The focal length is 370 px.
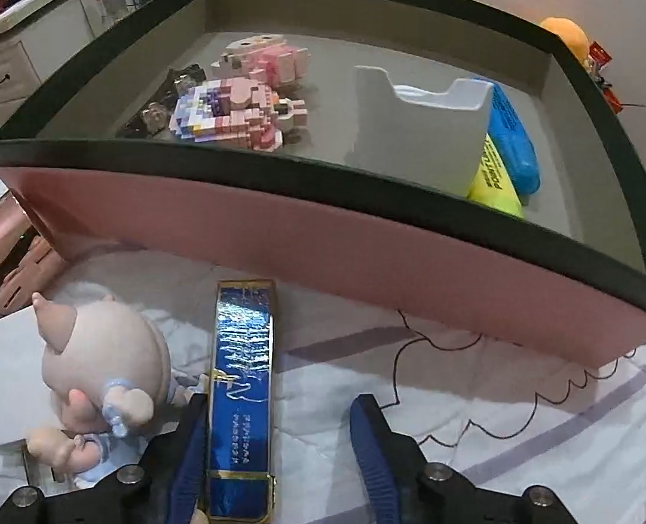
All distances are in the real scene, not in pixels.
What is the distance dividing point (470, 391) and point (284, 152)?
13.3cm

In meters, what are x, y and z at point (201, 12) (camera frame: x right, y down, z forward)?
(-0.090, -0.210, 0.240)

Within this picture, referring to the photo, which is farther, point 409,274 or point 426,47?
point 426,47

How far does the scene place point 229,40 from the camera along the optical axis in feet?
0.816

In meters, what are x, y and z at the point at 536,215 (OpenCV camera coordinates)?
(0.110, -0.027, 0.167)

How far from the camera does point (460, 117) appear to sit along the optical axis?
0.398 ft

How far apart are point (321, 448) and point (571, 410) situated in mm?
104

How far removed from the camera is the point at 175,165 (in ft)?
0.328

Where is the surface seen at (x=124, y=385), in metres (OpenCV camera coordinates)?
(-0.050, 0.030, 0.079)

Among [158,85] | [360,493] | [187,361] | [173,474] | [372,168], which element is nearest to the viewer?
[173,474]

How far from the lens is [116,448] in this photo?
8.1cm

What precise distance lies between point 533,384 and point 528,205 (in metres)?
0.092

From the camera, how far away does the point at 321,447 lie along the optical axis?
108mm

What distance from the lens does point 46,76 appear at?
2.223 ft

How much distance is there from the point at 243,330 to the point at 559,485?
133 millimetres

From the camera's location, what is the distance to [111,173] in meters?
0.107

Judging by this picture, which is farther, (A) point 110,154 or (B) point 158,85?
(B) point 158,85

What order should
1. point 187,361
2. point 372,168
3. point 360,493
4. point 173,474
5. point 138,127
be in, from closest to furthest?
point 173,474
point 360,493
point 187,361
point 372,168
point 138,127

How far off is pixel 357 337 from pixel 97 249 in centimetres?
11.8

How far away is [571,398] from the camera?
0.391 ft

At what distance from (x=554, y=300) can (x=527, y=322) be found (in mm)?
18

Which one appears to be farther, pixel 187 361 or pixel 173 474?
pixel 187 361

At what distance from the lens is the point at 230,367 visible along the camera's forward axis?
10.8cm
